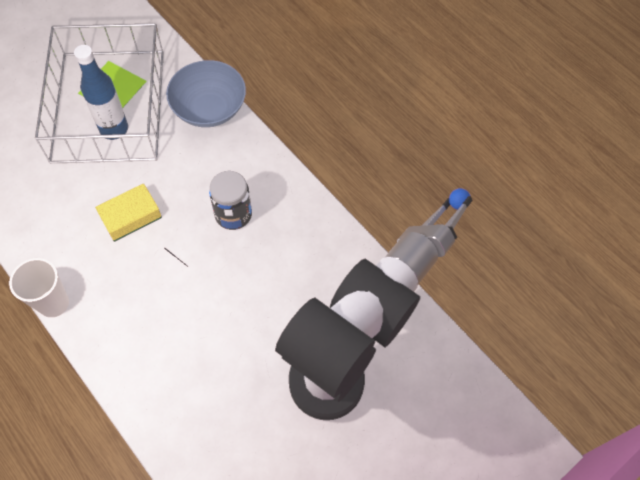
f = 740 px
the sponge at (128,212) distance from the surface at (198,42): 1.51 m
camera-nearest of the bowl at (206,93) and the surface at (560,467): the surface at (560,467)
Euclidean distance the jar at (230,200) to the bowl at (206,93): 0.34 m
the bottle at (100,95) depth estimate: 1.36 m
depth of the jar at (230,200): 1.31 m
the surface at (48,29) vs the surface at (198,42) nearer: the surface at (48,29)
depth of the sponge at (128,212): 1.37 m
